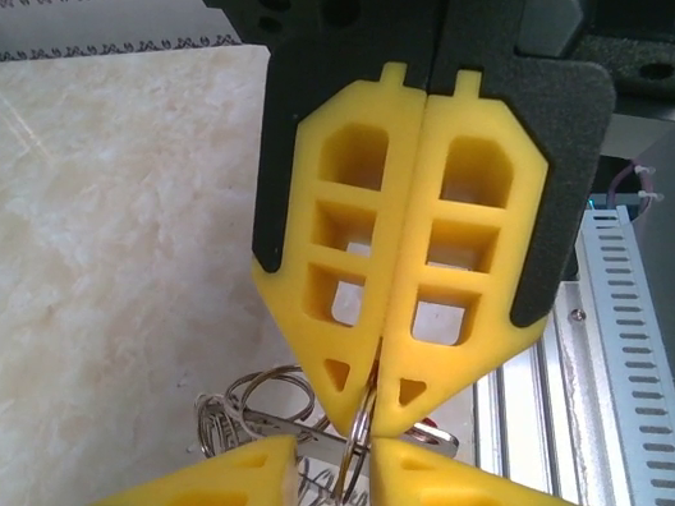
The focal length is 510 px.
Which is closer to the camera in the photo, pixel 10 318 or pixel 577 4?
pixel 577 4

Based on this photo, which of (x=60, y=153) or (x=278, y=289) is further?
(x=60, y=153)

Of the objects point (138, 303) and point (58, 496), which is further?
point (138, 303)

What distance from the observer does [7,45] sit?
754 millimetres

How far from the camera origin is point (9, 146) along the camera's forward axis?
1.910ft

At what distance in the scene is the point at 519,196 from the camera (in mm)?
81

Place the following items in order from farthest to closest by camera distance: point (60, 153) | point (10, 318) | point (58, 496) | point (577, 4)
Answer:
point (60, 153), point (10, 318), point (58, 496), point (577, 4)

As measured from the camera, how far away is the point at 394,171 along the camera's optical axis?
0.274 feet

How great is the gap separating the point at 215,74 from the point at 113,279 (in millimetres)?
290

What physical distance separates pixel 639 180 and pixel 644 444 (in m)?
0.23

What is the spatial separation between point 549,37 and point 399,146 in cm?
2.7

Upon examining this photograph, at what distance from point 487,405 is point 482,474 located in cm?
28.7

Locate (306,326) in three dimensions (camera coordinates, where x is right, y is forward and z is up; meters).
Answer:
(-0.006, 0.091, -0.013)

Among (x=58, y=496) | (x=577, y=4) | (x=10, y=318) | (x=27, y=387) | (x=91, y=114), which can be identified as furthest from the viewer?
(x=91, y=114)

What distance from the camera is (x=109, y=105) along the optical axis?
60.1 centimetres

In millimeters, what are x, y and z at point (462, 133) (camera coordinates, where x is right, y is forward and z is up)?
(20, 80, 19)

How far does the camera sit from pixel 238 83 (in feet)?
1.94

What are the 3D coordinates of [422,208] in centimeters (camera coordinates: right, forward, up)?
(1.4, 8.3, 0.7)

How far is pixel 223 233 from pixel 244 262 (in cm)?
4.2

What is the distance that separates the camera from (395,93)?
0.269 feet

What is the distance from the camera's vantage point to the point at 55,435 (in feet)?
1.20

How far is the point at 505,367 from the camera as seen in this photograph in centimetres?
35.5

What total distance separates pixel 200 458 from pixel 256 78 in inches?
16.73
